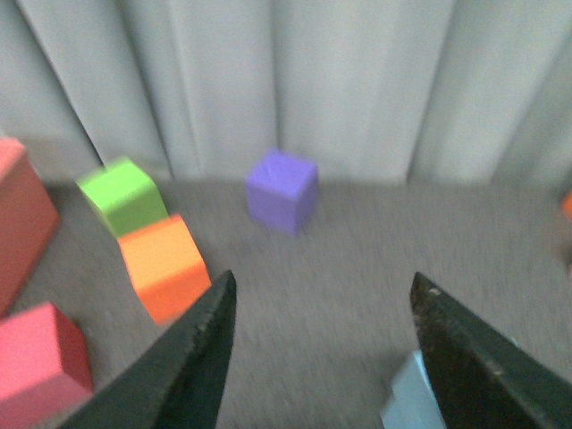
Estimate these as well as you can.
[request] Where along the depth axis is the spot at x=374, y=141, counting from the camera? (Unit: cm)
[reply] Close to 40.9 cm.
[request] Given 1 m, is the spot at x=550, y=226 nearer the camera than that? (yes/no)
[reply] Yes.
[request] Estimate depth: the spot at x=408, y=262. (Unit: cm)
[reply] About 39.2 cm from the camera.
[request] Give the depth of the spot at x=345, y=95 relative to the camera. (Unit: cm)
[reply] The camera is 37.2 cm from the spot at x=345, y=95.
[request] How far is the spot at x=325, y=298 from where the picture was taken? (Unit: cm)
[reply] It's 35.9 cm away.
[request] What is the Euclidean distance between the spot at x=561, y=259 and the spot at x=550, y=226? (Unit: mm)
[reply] Approximately 52 mm.
